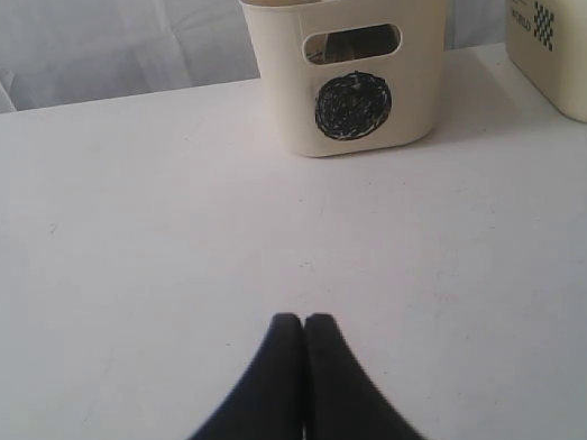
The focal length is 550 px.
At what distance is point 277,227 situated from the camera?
1.435ft

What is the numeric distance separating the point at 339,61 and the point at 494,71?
0.253 m

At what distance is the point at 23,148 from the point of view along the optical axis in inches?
24.96

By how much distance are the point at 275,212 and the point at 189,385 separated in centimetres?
17.4

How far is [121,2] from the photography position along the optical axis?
0.717 meters

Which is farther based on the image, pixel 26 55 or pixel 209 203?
pixel 26 55

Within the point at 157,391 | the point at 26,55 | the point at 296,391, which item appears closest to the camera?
the point at 296,391

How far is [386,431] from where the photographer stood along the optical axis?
7.4 centimetres

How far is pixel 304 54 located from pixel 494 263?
0.704 ft

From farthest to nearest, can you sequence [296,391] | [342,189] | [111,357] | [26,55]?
[26,55], [342,189], [111,357], [296,391]

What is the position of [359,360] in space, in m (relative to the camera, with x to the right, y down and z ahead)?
(0.038, 0.080, 0.318)

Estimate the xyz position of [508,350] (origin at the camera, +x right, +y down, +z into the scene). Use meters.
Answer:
(0.119, 0.072, 0.310)

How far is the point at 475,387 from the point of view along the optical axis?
29.3 centimetres

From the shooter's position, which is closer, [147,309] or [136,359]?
[136,359]

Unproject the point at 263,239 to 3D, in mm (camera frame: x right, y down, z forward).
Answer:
(-23, 15, 427)

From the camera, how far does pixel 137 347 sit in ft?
1.156

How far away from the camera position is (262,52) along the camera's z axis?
1.484 ft

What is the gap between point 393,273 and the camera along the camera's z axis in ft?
1.228

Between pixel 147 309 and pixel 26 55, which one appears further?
pixel 26 55

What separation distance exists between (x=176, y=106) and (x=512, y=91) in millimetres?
381

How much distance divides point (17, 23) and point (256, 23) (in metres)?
0.463

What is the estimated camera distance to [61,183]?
21.75 inches

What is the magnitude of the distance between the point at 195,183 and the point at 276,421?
451 millimetres
